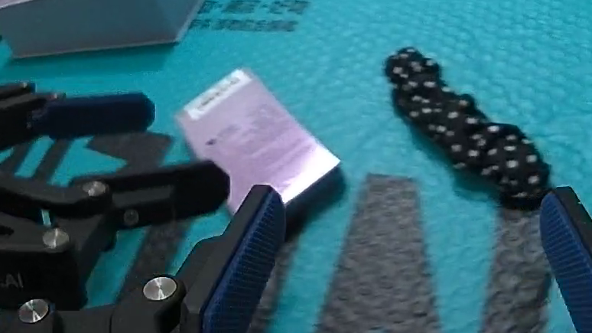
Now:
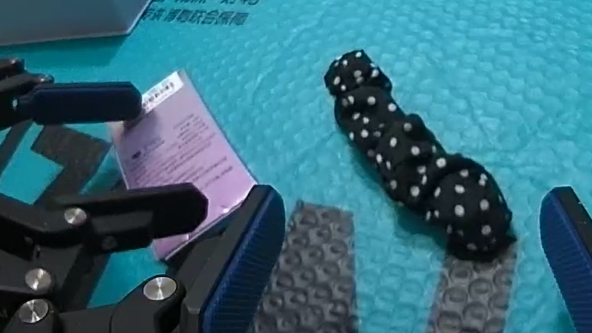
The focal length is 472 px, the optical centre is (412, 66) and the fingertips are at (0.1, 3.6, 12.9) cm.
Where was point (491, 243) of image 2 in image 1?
[537, 191]
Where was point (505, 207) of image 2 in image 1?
[545, 164]
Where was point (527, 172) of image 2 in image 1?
[557, 139]
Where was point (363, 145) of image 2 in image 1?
[424, 122]
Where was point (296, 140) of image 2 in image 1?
[359, 123]
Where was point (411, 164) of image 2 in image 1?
[468, 132]
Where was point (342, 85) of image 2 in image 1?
[402, 73]
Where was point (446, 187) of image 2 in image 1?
[499, 147]
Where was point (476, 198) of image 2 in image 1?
[525, 154]
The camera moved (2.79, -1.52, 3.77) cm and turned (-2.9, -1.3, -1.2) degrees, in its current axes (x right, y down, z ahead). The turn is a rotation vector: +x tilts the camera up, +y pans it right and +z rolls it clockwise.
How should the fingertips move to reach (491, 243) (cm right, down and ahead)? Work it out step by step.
In image 1: (537, 191)
Lens distortion: small
Corrected for the turn = (537, 191) rotated by (2.9, 1.3, 1.2) degrees = (545, 169)
Parallax in y = 169 - 243 = -74 px
Pixels from centre = 169 - 66 = 103 px
Depth = (focal length × move down - pixels from centre × move ahead) / parallax = (472 × (-1.52) - 103 × 3.77) / (-74) = (-717.44 - 388.31) / (-74) = -1105.75 / (-74) = 14.9 cm
Right of the camera ≈ 2.6 cm
Down from the camera ≈ 5.9 cm
From the fingertips = (right, down, depth) - fingertips = (2.6, 5.9, 14.9) - (0.1, 3.6, 12.9) = (2.5, 2.3, 2.0) cm
Between the fingers? no
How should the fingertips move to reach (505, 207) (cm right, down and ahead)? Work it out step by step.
In image 1: (545, 164)
Lens distortion: small
Corrected for the turn = (545, 164) rotated by (2.9, 1.3, 1.2) degrees = (554, 143)
Parallax in y = 143 - 207 = -64 px
Pixels from centre = 143 - 66 = 77 px
Depth = (focal length × move down - pixels from centre × move ahead) / parallax = (472 × (-1.52) - 77 × 3.77) / (-64) = (-717.44 - 290.29) / (-64) = -1007.73 / (-64) = 15.7 cm
Right of the camera ≈ 3.2 cm
Down from the camera ≈ 4.9 cm
From the fingertips = (right, down, depth) - fingertips = (3.2, 4.9, 15.7) - (0.1, 3.6, 12.9) = (3.1, 1.3, 2.8) cm
Between the fingers? no
